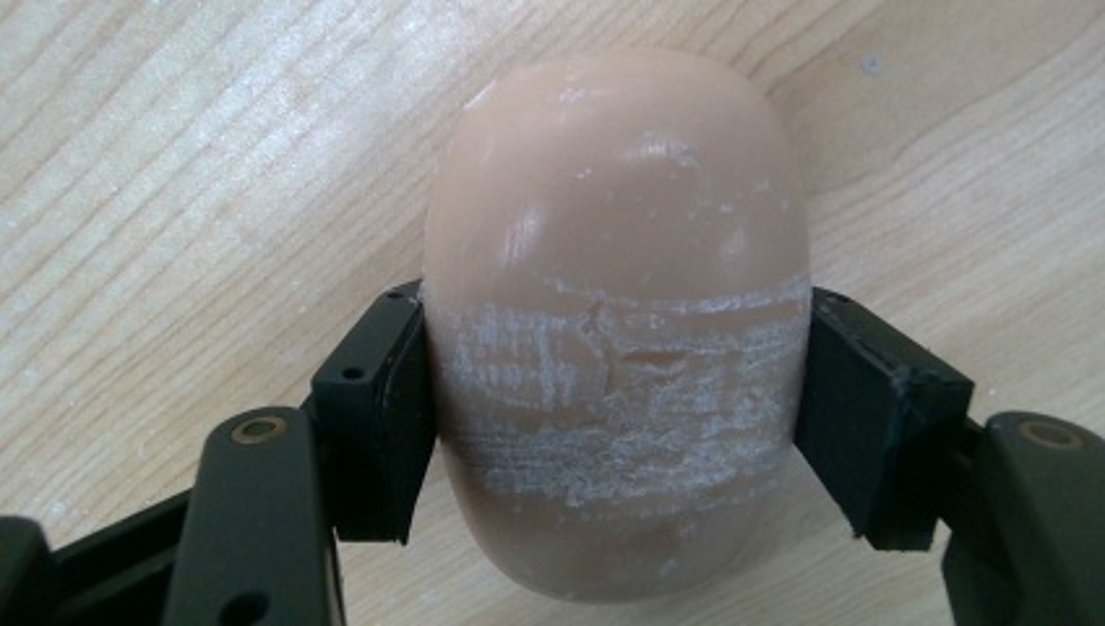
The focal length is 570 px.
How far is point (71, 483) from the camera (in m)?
0.12
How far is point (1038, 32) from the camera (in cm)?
9.1
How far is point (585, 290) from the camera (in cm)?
6.6
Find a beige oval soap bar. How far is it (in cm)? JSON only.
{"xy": [616, 288], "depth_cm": 6.6}
